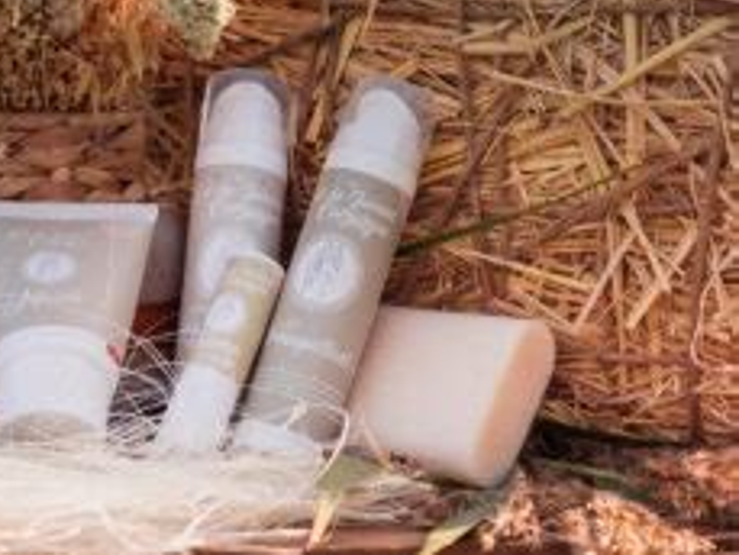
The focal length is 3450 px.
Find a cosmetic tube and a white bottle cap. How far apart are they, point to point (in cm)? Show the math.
Cosmetic tube: at (337, 269), depth ≈ 137.8 cm
White bottle cap: at (53, 375), depth ≈ 137.4 cm
Offset across the image ≈ 12.1 cm
Depth offset = 137.8 − 137.4 = 0.4 cm
Total distance = √(offset across the image² + depth offset²) = √(12.1² + 0.4²) = 12.1 cm
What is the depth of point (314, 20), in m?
1.433
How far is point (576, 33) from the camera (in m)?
1.398
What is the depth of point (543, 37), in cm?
139.5
